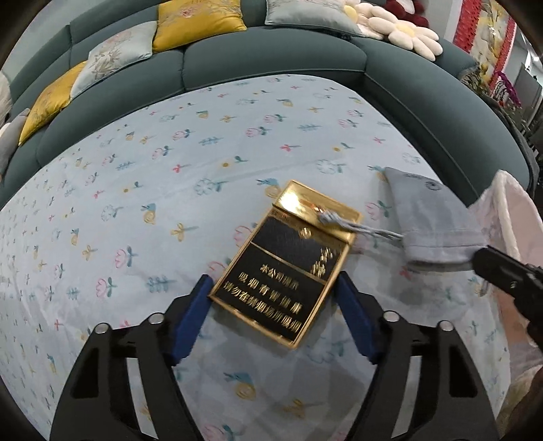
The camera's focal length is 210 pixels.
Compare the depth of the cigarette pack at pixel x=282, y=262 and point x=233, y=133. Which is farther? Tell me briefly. Point x=233, y=133 is the more distant one.
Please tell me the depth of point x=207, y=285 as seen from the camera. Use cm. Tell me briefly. Depth: 10.7 cm.
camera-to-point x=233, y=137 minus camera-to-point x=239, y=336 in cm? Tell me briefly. by 8.0 cm
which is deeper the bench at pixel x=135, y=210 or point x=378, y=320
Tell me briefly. The bench at pixel x=135, y=210, it's more distant.
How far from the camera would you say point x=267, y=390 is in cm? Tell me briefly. 8.9 cm or so.
